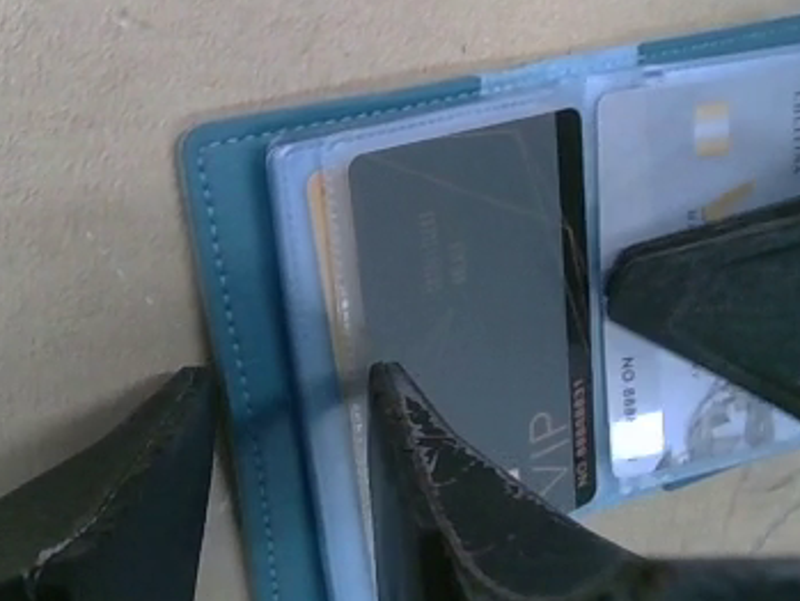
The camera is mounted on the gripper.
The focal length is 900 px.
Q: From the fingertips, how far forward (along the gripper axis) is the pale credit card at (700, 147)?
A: 0.056 m
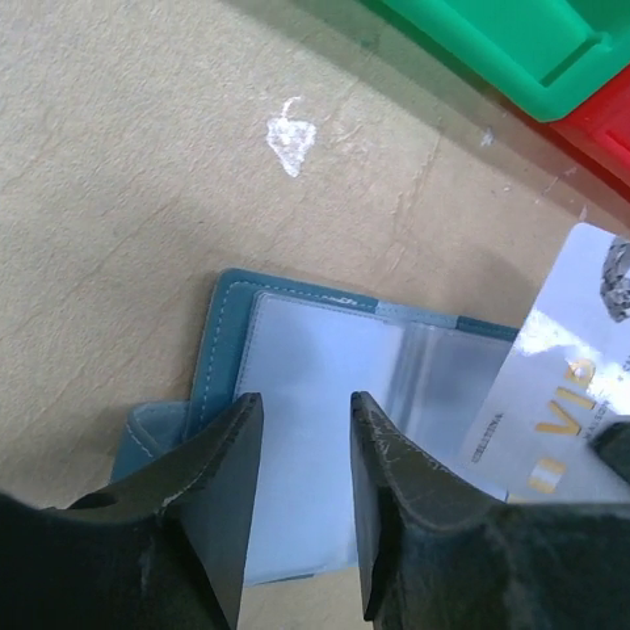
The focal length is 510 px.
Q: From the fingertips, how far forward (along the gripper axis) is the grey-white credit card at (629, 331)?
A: 0.014 m
